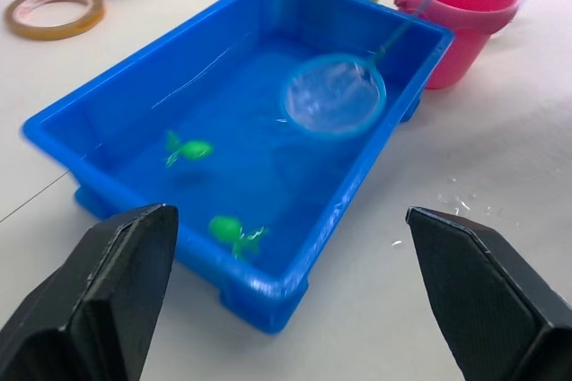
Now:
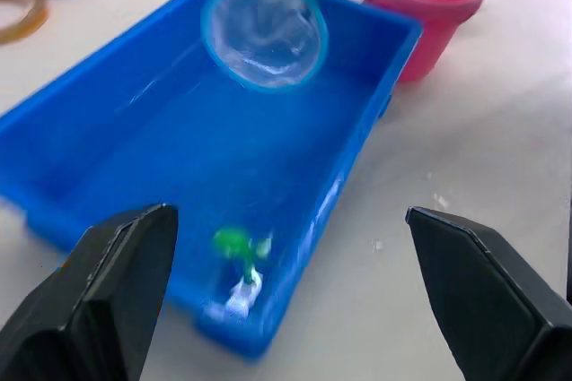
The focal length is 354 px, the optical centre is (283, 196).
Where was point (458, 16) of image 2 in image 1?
[490, 27]
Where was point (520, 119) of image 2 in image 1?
[550, 131]
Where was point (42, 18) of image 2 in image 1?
[100, 16]
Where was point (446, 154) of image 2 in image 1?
[471, 160]
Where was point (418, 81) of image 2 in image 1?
[447, 89]
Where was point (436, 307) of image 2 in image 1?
on the gripper
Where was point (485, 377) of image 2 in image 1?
on the gripper
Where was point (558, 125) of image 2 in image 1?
out of view
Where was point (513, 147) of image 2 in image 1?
[540, 158]
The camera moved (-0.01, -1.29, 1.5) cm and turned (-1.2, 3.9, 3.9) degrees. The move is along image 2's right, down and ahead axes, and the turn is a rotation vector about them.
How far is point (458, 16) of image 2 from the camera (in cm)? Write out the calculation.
In image 1: (490, 27)
Lens distortion: small
Corrected for the turn = (490, 27) rotated by (1.2, -3.9, -3.9) degrees = (449, 11)
Shift in x = 449 - 458 = -9 px, too small to triangulate
Depth ~ 31.8 cm
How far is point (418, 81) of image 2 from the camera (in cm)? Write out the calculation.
In image 1: (447, 89)
Lens distortion: small
Corrected for the turn = (447, 89) rotated by (1.2, -3.9, -3.9) degrees = (412, 74)
Shift in y = 74 - 81 = -7 px, too small to triangulate
Depth ~ 38.3 cm
